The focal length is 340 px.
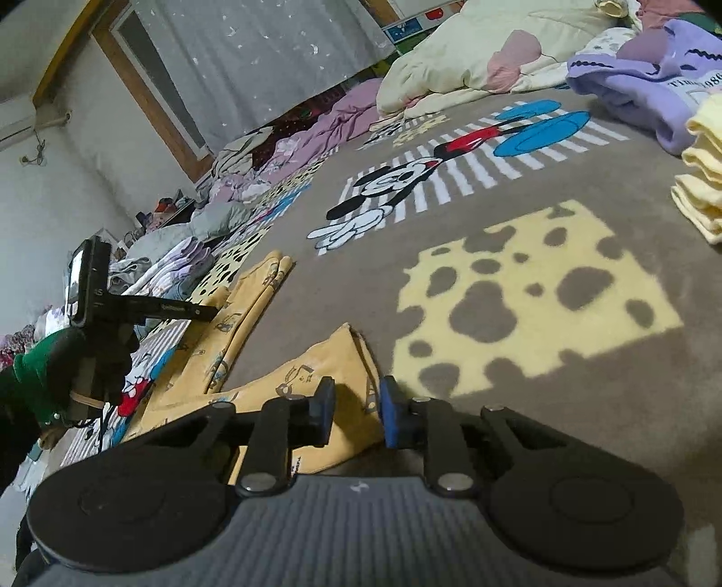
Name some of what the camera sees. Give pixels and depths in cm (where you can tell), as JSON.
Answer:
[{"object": "patterned blanket", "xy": [564, 361], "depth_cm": 11.7}, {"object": "green sleeve", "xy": [41, 375]}, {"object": "yellow printed trousers", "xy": [282, 383], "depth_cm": 20.4}]

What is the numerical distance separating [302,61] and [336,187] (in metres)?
1.284

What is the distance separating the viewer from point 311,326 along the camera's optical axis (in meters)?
0.256

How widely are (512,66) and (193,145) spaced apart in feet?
6.428

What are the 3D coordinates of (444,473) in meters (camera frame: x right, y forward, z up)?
(0.017, 0.058, -0.033)

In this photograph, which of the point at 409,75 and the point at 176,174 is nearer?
the point at 409,75

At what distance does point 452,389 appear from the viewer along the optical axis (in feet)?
0.464

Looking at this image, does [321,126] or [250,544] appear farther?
[321,126]

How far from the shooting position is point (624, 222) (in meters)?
0.146

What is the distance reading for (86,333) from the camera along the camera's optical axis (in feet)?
0.823

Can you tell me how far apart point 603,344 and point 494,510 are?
10.0 cm

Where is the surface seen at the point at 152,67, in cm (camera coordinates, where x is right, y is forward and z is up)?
(-131.5, 144.2, 152.3)

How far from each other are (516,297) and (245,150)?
165.6 cm

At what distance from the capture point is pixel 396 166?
0.491m

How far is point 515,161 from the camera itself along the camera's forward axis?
287 millimetres

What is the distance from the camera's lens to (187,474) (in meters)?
0.054

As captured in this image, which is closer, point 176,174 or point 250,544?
point 250,544

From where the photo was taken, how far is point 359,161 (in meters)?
0.697
